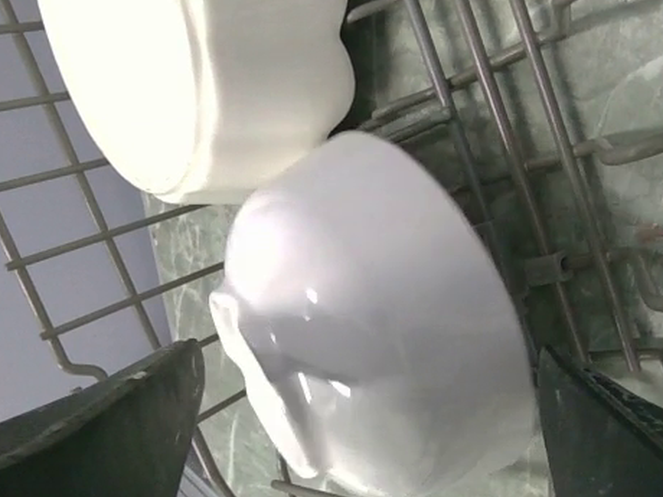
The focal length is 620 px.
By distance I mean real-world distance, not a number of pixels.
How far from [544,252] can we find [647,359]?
0.041m

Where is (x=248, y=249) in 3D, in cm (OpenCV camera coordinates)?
(-2.0, 0.1, 15.9)

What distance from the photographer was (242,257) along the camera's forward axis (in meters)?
0.160

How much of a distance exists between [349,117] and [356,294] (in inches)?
3.77

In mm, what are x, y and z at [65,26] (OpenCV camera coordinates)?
(-89, -75, 225)

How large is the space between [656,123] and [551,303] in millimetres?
61

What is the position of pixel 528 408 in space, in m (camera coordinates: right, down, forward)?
(0.050, 0.041, 0.152)

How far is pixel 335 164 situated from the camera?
0.162 m

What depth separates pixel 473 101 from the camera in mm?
178

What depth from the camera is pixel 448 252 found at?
0.143m

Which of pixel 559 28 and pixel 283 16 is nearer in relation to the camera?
pixel 559 28

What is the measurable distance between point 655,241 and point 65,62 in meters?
0.207

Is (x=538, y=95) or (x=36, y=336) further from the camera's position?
(x=36, y=336)

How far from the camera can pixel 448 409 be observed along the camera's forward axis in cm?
14.3

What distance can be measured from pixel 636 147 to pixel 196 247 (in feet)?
0.833

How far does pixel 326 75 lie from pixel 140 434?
0.115 meters

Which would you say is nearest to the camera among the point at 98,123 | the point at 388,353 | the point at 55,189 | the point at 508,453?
the point at 388,353

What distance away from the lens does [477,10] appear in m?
0.167

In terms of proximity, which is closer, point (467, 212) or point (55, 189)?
point (467, 212)

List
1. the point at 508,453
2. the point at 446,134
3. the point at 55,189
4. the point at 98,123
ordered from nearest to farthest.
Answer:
the point at 508,453
the point at 446,134
the point at 98,123
the point at 55,189

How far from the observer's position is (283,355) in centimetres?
15.0

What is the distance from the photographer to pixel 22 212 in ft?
1.296

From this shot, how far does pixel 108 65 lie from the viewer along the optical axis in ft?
0.690
